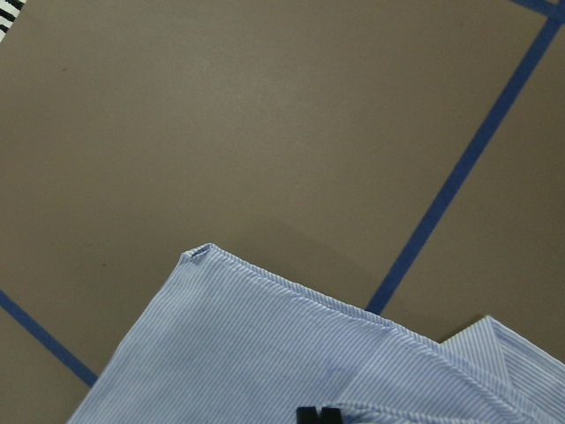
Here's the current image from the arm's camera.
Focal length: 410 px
- Q: distance between the point at (92, 53) and the point at (423, 328)?
(A) 1213 mm (B) 341 mm (C) 181 mm (D) 643 mm
- B
- The point at (92, 53) or the point at (463, 70), which one's closer?
(A) the point at (92, 53) (B) the point at (463, 70)
- B
- Estimate the camera's range to the point at (141, 297).
(A) 303 mm (B) 552 mm
- A
- Camera distance of the point at (347, 262)?
(A) 184 mm (B) 275 mm (C) 123 mm
- B
